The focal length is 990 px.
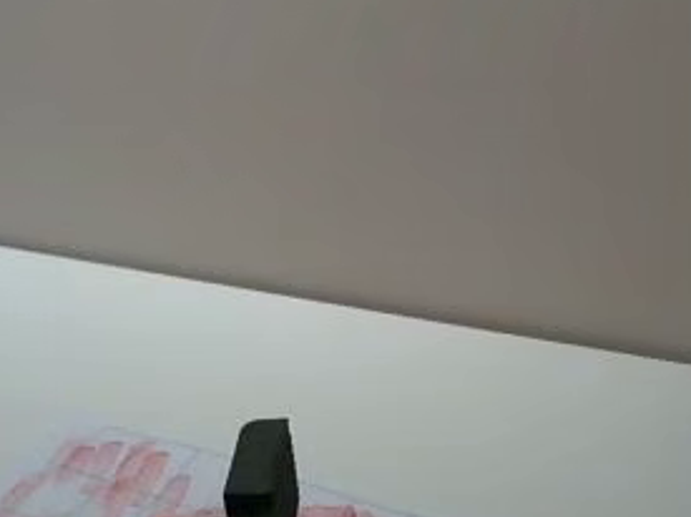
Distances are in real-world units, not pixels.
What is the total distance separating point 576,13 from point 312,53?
0.598ft

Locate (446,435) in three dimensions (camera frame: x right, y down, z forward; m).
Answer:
(0.059, 0.101, 0.574)

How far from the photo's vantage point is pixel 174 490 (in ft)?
1.81

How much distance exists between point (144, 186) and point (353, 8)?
219 mm

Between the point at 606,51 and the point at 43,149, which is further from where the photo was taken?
the point at 43,149

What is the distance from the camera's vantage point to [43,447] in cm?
58.7

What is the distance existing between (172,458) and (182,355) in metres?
0.10

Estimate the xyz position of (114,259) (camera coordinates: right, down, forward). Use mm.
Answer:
(-175, -1, 792)

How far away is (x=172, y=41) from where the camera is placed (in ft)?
2.33

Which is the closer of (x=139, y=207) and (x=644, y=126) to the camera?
(x=644, y=126)

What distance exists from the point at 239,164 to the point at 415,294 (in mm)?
157

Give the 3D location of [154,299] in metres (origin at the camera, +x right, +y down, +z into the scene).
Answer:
(-0.131, 0.028, 0.719)

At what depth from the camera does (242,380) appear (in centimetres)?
62.9

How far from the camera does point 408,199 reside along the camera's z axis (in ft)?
2.23

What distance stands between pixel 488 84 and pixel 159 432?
29.2 centimetres

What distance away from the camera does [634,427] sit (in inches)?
22.55

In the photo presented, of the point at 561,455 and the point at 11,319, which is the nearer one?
the point at 561,455

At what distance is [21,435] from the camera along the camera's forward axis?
1.959 ft

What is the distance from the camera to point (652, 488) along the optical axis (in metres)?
0.53

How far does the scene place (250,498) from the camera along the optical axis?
15.5 centimetres

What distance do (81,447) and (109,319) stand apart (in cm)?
13.0
